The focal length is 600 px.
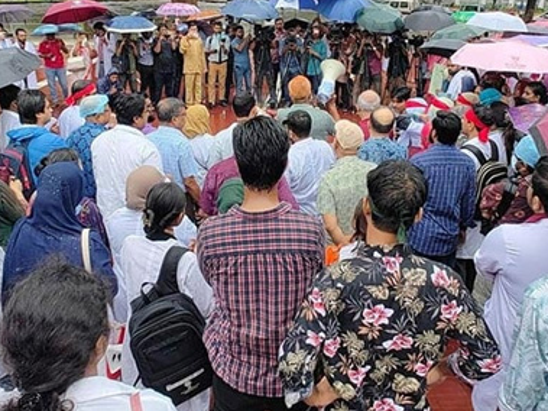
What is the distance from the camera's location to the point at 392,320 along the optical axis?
1.77m

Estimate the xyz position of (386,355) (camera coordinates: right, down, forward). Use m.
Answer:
(0.34, 0.45, 1.82)

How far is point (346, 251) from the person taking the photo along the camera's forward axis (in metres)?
2.14

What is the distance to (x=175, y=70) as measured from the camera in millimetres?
10919

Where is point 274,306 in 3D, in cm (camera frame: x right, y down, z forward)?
(0, 35, 210)

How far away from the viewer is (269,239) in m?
2.07

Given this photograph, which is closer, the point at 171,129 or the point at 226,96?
the point at 171,129

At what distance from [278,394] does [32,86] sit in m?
9.11

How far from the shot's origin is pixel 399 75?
1129cm

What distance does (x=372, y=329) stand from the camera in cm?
178

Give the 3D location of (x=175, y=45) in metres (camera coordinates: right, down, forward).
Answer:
(-1.80, -2.92, 10.86)

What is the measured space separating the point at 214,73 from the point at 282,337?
390 inches

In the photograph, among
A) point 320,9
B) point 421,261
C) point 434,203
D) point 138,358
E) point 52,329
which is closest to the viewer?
point 52,329

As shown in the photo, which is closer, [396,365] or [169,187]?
[396,365]

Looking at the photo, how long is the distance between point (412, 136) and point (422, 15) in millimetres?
5717

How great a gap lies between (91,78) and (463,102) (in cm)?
796

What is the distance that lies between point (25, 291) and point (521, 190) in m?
2.70

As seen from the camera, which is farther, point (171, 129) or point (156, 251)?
point (171, 129)

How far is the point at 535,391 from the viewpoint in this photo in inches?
73.6

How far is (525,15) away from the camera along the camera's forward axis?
32.8 metres

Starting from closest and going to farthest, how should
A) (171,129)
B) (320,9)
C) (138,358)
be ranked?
(138,358), (171,129), (320,9)

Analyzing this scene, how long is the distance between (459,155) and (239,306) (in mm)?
2061

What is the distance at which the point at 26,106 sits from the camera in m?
4.47
